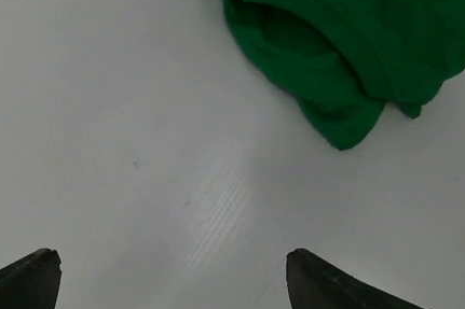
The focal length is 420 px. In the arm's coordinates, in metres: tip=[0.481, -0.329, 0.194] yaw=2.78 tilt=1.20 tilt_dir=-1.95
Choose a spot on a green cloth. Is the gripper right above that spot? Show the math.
Green cloth: pixel (355, 27)
Where the gripper would land: (167, 298)
Offset right in the image ≈ 0.139 m
Offset up in the image ≈ 0.197 m
Image right, in the arm's axes = (cos(yaw), sin(yaw)) = (cos(2.78), sin(2.78)) = (-0.935, 0.354)
Image up, in the arm's axes = (-sin(yaw), cos(yaw)) = (-0.354, -0.935)
Move = offset right × image right + offset up × image up = 0.139 × (-0.935, 0.354) + 0.197 × (-0.354, -0.935) = (-0.200, -0.135) m
New position = tip + move = (0.481, -0.329) + (-0.200, -0.135) = (0.281, -0.464) m
Length of the move = √((-0.200)² + (-0.135)²) = 0.241 m
Lined up (within 0.02 m)? 0.241 ≥ 0.02, so no
